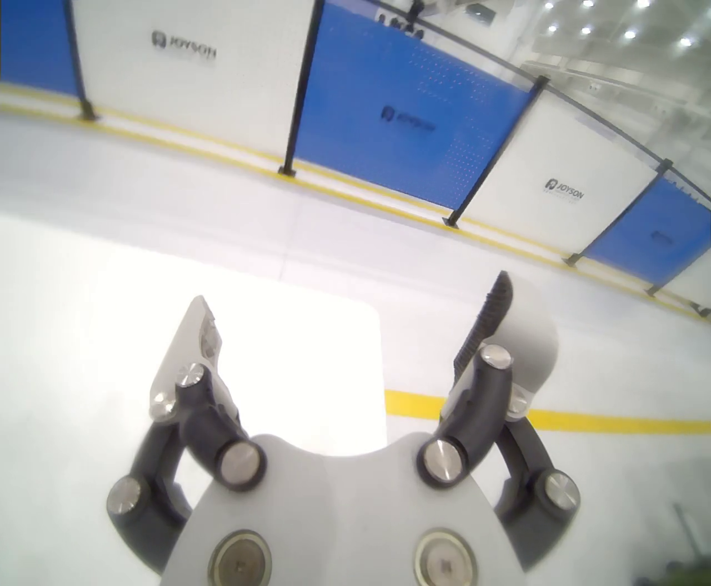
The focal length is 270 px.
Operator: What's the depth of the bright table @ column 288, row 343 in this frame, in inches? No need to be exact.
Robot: Close to 15 in.
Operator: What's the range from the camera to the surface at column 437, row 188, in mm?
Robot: 2112 mm, roughly.
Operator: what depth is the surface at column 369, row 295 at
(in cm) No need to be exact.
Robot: 141 cm or so.
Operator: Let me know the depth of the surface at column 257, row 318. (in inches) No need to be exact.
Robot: Roughly 16 in.
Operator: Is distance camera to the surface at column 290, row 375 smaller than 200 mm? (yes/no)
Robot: No.
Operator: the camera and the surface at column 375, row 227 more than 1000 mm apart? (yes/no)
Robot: Yes.
